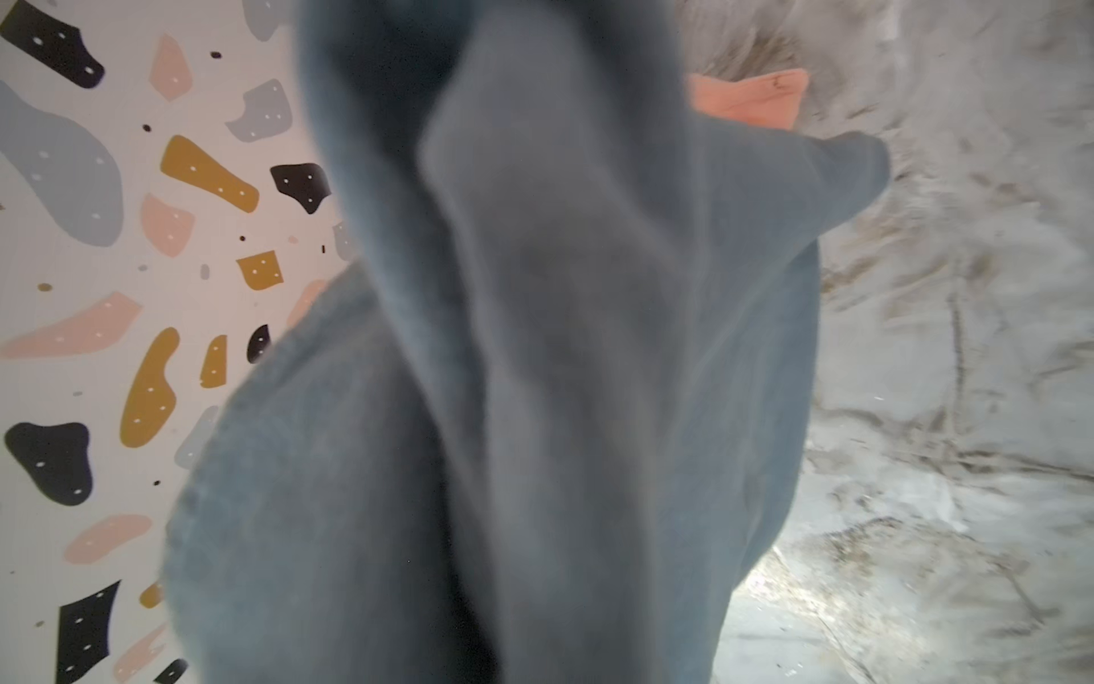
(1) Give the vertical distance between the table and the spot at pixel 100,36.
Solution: Its height is 152 mm.
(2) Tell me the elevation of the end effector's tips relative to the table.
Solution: The tips are 185 mm up.
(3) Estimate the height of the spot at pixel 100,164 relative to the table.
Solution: It's 154 mm up.
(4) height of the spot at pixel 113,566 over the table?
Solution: It's 155 mm up.
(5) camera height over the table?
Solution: The camera is at 266 mm.
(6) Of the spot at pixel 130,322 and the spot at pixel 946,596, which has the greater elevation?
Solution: It's the spot at pixel 130,322.
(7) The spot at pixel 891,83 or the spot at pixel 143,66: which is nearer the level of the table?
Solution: The spot at pixel 891,83 is lower.
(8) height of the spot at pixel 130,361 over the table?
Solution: Its height is 146 mm.
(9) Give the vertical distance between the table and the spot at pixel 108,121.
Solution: It's 151 mm up.
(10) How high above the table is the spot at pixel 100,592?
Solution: It's 161 mm up.
